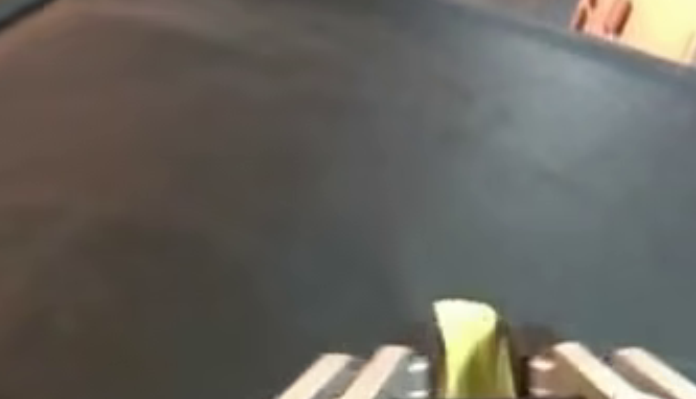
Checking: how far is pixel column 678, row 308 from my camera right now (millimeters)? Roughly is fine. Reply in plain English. Roughly 291 millimeters from the viewpoint.
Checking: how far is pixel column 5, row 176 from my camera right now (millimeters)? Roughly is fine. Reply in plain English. Roughly 283 millimeters from the viewpoint.
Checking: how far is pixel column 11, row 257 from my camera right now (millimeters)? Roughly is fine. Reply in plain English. Roughly 252 millimeters from the viewpoint.
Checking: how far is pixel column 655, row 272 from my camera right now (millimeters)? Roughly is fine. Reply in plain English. Roughly 306 millimeters from the viewpoint.
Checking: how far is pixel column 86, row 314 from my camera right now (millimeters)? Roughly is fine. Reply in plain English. Roughly 240 millimeters from the viewpoint.
